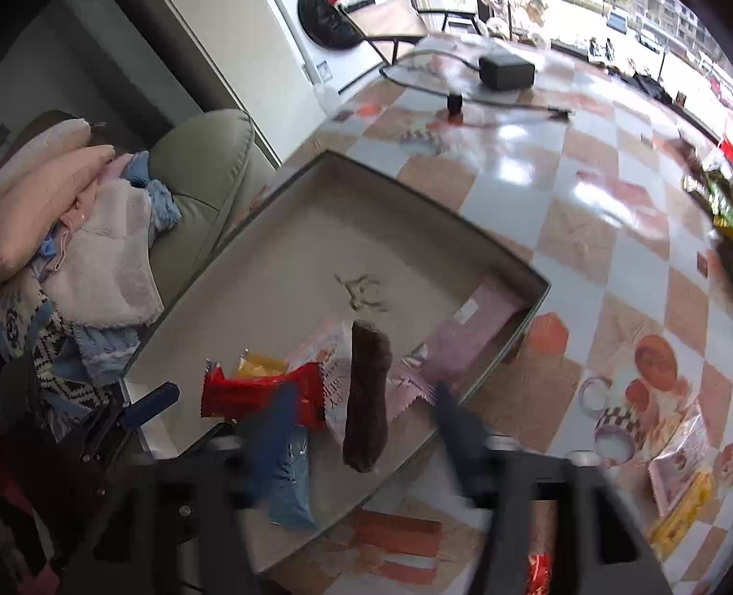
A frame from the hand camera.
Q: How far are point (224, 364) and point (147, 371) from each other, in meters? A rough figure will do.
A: ~0.09 m
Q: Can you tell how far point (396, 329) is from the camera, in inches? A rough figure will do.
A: Depth: 8 in.
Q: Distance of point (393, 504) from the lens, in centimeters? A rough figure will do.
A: About 15 cm.
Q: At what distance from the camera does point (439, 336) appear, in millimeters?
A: Point (439, 336) sits about 171 mm away.
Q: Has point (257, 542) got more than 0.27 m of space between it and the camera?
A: No
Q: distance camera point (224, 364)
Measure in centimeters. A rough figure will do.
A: I'd say 21 cm.
